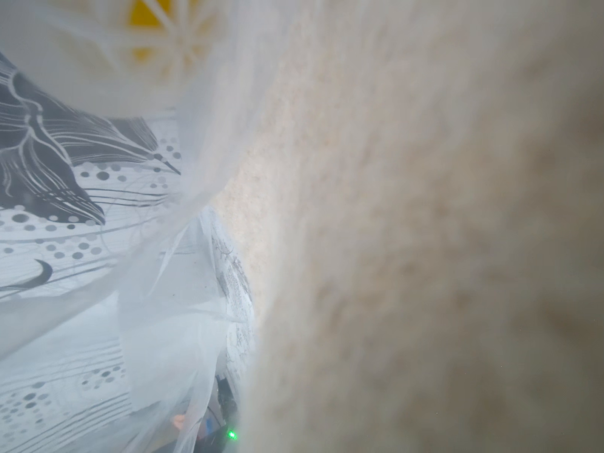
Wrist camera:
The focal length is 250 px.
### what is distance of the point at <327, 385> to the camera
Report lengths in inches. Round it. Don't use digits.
Three inches

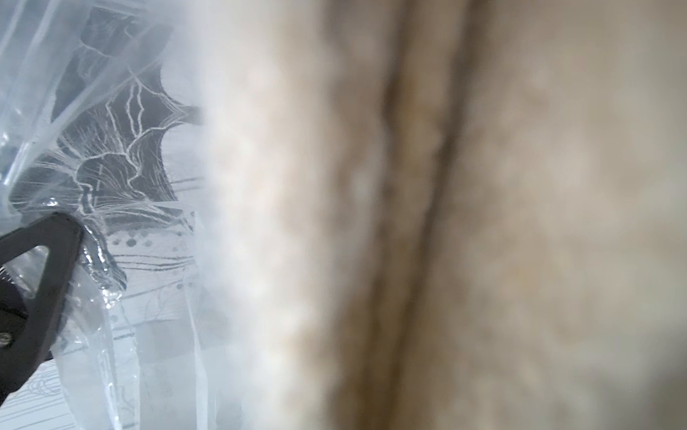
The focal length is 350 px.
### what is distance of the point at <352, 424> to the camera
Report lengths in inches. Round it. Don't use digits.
Three inches

